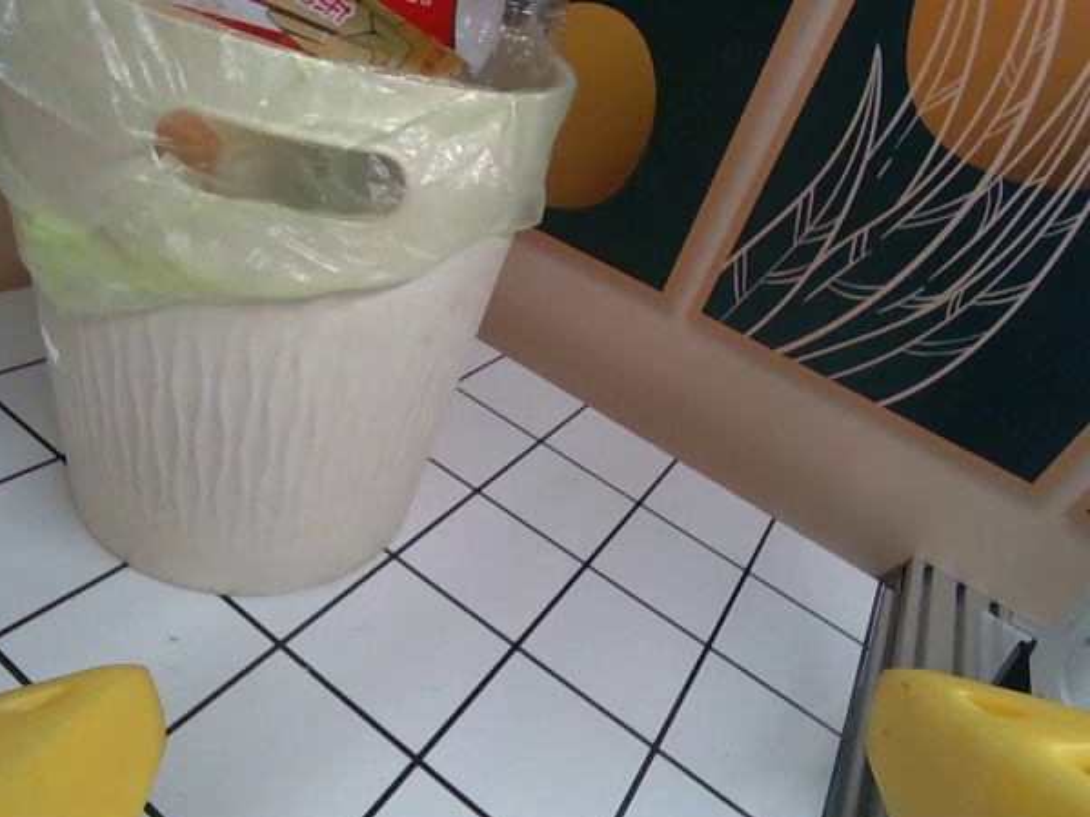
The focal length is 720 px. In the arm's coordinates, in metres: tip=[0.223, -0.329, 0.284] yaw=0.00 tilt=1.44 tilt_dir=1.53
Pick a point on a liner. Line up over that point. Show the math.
Liner: at (290, 201)
Where the gripper would land: below the image
Offset right in the image ≈ -0.077 m
Offset up in the image ≈ 0.200 m
Image right, in the arm's axes = (cos(yaw), sin(yaw)) = (cos(0.00), sin(0.00)) = (1.000, 0.000)
Image up, in the arm's axes = (-sin(yaw), cos(yaw)) = (0.000, 1.000)
Move = offset right · image right + offset up · image up = -0.077 · (1.000, 0.000) + 0.200 · (0.000, 1.000) = (-0.077, 0.200) m
Goal = tip + move = (0.223, -0.329) + (-0.077, 0.200) = (0.146, -0.129) m
Length of the move = √((-0.077)² + 0.200²) = 0.214 m
Lined up already (within 0.02 m)? 0.214 ≥ 0.02, so no
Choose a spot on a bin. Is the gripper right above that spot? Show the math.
Bin: at (272, 419)
Where the gripper would land: below the image
Offset right in the image ≈ -0.075 m
Offset up in the image ≈ 0.210 m
Image right, in the arm's axes = (cos(yaw), sin(yaw)) = (cos(0.00), sin(0.00)) = (1.000, 0.000)
Image up, in the arm's axes = (-sin(yaw), cos(yaw)) = (0.000, 1.000)
Move = offset right · image right + offset up · image up = -0.075 · (1.000, 0.000) + 0.210 · (0.000, 1.000) = (-0.075, 0.210) m
Goal = tip + move = (0.223, -0.329) + (-0.075, 0.210) = (0.148, -0.119) m
Length of the move = √((-0.075)² + 0.210²) = 0.223 m
Lined up (within 0.02 m)? 0.223 ≥ 0.02, so no
